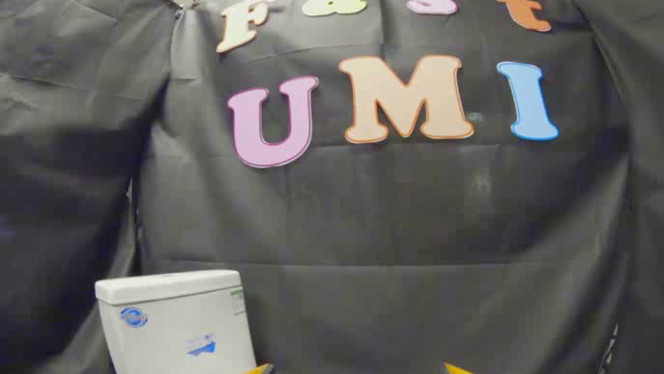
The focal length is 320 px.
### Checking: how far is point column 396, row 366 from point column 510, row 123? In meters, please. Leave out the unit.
0.853

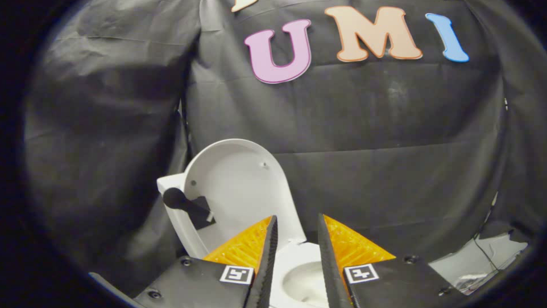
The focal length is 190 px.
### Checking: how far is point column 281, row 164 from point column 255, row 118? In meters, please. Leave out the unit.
0.241

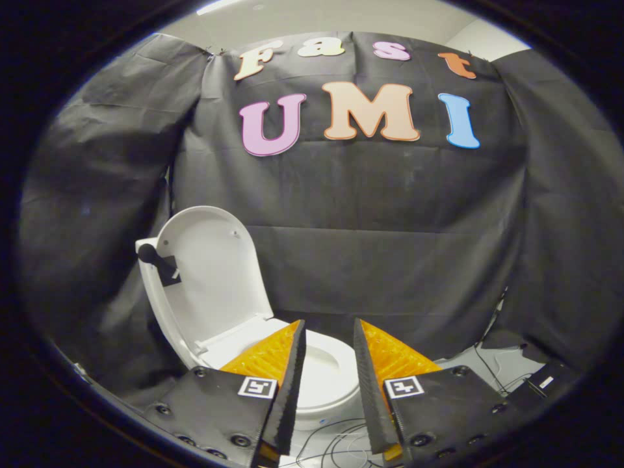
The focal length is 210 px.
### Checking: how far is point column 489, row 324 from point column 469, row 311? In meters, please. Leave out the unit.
0.203

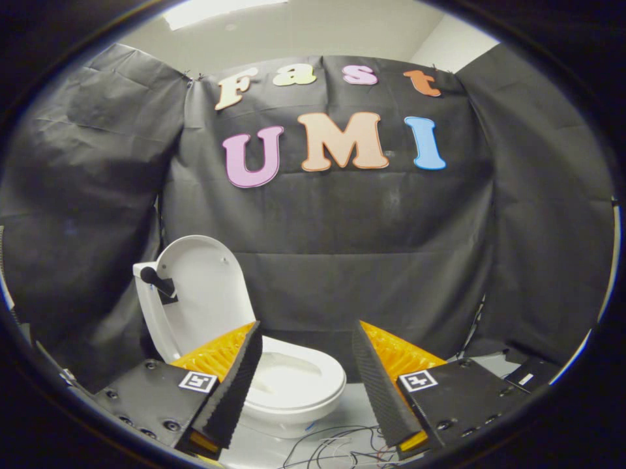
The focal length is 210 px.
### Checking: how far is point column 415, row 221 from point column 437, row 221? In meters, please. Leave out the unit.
0.102

